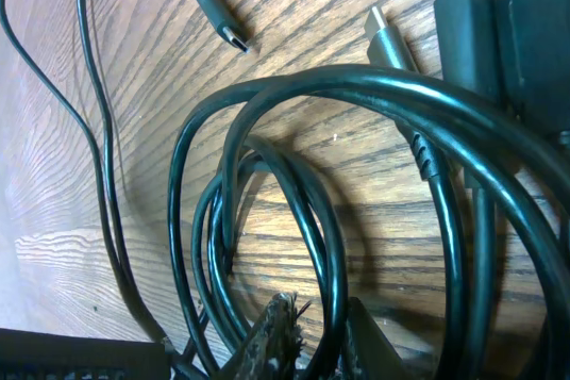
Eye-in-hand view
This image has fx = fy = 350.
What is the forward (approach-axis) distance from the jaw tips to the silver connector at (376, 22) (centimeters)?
The approach-axis offset between the TCP and the silver connector at (376, 22) is 2.5 centimeters.

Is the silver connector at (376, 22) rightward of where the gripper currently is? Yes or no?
Yes.

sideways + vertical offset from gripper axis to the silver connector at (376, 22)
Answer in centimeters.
In the end effector's frame, pointing the fingers straight at the silver connector at (376, 22) calls for a shift of 1.4 centimeters right and 7.3 centimeters up.

